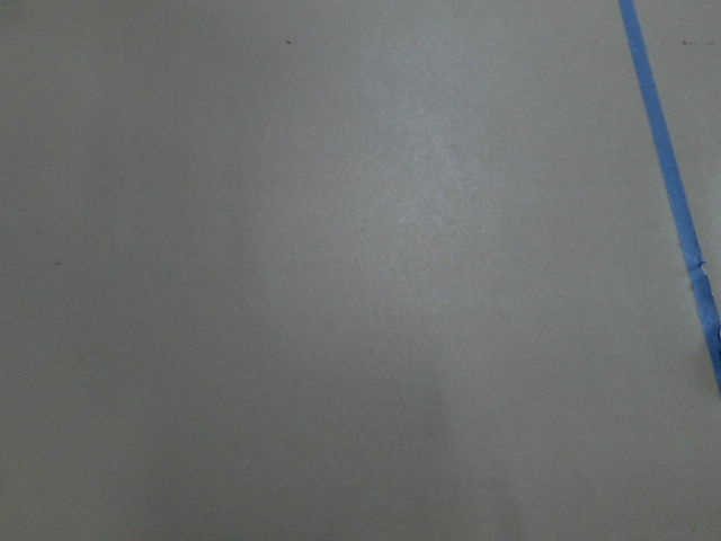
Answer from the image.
I want to know how far the spot at pixel (448, 99) is from the camera. Use m. Tell me briefly.
=> 0.306 meters, roughly.
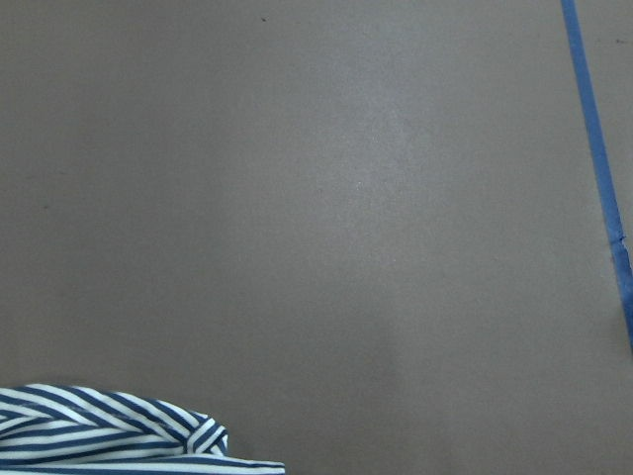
I want to know how far the spot at pixel (24, 275) is from the camera. Use m. Tell me briefly.
=> 0.240 meters, roughly.
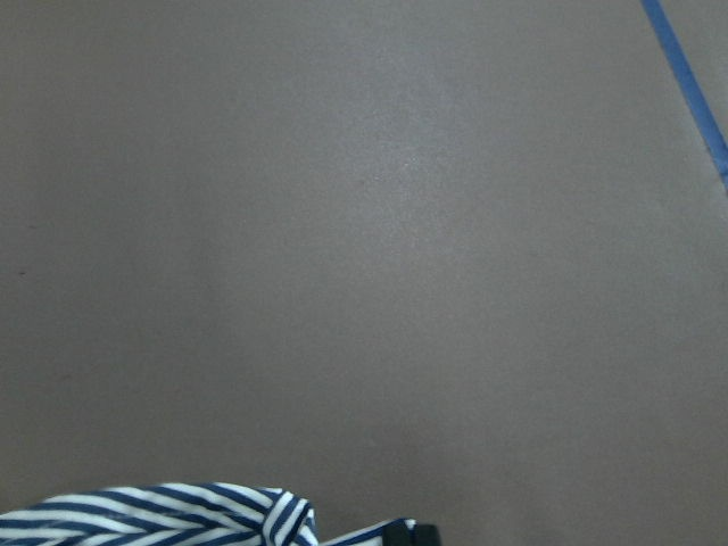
I want to know how far the spot at pixel (647, 134) is from the camera. Use m. Tell me briefly.
=> 0.262 meters, roughly.
